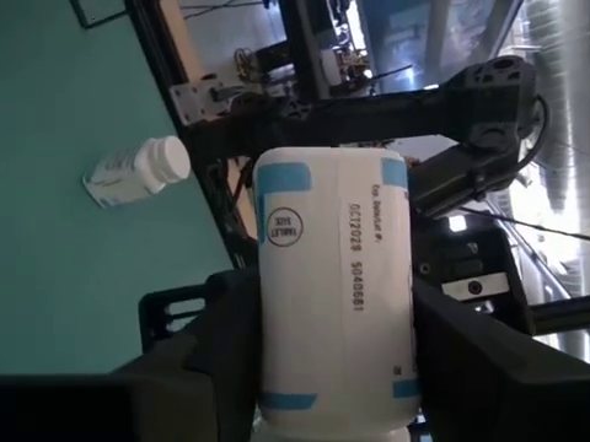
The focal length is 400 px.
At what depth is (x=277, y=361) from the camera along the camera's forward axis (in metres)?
0.083

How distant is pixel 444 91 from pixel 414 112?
0.035 m

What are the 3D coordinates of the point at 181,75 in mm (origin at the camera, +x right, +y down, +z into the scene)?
(-162, -207, 567)

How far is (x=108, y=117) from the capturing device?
0.417m

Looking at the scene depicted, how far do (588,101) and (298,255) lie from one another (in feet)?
11.224

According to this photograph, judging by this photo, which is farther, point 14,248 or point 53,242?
point 53,242

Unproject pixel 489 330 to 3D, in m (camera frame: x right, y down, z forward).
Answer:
(0.035, 0.020, 0.071)

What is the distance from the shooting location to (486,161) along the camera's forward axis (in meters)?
0.342

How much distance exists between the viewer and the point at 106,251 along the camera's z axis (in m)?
0.367

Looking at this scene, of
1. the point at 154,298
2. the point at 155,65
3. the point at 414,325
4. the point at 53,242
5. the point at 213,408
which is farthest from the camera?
the point at 155,65

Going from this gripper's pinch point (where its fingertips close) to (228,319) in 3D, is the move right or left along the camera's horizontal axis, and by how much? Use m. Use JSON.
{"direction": "left", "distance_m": 0.023}

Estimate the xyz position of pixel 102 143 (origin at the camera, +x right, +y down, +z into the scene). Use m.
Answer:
(-0.193, -0.078, 0.397)

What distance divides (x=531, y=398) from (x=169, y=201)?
47.4 cm

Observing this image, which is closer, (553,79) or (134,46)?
(134,46)

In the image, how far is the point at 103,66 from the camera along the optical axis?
16.89 inches

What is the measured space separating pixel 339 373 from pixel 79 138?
373mm

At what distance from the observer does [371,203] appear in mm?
87

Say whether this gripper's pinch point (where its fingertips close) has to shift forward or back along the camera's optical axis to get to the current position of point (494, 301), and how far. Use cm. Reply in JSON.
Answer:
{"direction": "forward", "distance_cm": 7.0}

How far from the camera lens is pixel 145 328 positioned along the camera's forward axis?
20.1 centimetres

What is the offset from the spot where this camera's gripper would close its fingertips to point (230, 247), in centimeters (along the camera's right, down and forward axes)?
(-10.8, 2.0, 49.5)

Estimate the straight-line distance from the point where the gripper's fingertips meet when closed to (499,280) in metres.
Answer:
0.108

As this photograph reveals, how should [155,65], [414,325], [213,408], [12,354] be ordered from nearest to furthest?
[213,408] → [414,325] → [12,354] → [155,65]

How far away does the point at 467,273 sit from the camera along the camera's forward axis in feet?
0.601

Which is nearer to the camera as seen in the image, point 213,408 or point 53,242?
point 213,408

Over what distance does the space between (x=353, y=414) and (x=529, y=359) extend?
0.036 m

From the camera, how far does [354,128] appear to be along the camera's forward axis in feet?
1.506

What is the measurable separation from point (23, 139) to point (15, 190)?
4.6 centimetres
